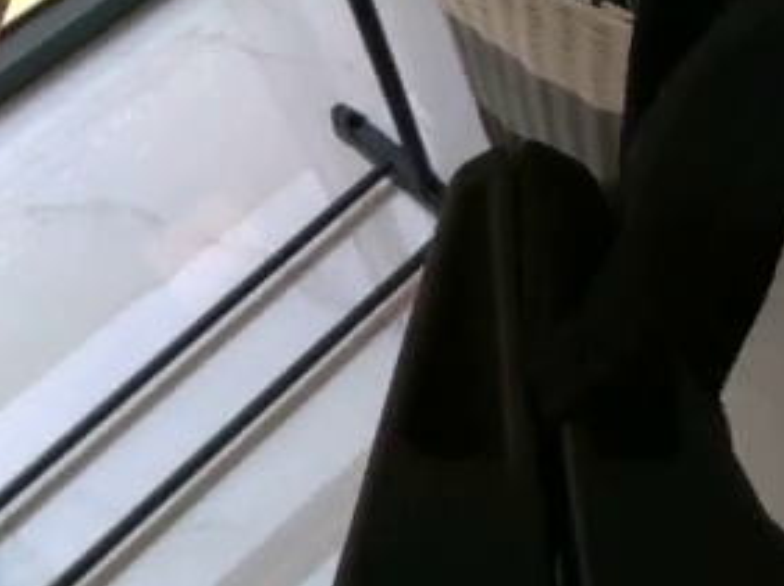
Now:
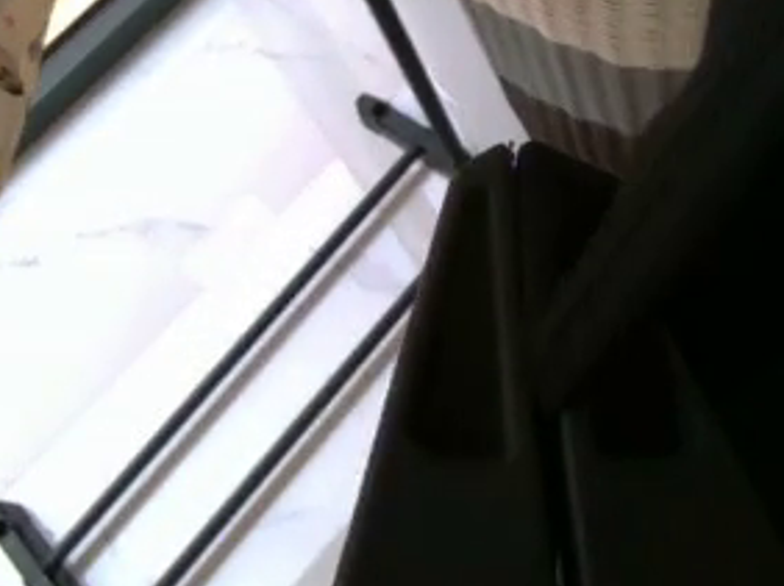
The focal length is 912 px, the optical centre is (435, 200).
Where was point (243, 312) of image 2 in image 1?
[186, 309]
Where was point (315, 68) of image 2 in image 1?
[295, 70]
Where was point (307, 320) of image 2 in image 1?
[250, 326]
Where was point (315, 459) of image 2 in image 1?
[239, 470]
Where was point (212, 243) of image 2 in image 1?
[165, 234]
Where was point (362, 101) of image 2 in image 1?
[338, 110]
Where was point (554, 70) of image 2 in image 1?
[533, 104]
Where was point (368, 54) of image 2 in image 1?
[349, 63]
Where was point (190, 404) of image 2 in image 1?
[118, 396]
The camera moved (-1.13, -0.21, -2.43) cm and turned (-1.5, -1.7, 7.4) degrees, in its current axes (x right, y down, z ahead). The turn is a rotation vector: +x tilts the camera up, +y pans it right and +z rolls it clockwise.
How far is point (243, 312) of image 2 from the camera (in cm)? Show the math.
In image 1: (186, 309)
Lens distortion: small
With the camera's turn undone = (186, 309) rotated by (1.5, 1.7, -7.4) degrees = (230, 313)
Disparity in x = 230 - 243 = -13 px
Pixels from centre = 230 - 435 = -205 px
Depth = (focal length * move right - pixels from centre * move ahead) / disparity = (912 * (-1.13) - (-205) * (-2.43)) / (-13) = (-1030.56 - 498.15) / (-13) = -1528.71 / (-13) = 117.6 cm
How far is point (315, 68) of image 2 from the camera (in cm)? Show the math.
In image 1: (295, 70)
Lens distortion: small
With the camera's turn undone = (295, 70) rotated by (1.5, 1.7, -7.4) degrees = (305, 64)
Disparity in x = 305 - 315 = -10 px
Pixels from centre = 305 - 435 = -130 px
Depth = (focal length * move right - pixels from centre * move ahead) / disparity = (912 * (-1.13) - (-130) * (-2.43)) / (-10) = (-1030.56 - 315.9) / (-10) = -1346.46 / (-10) = 134.6 cm
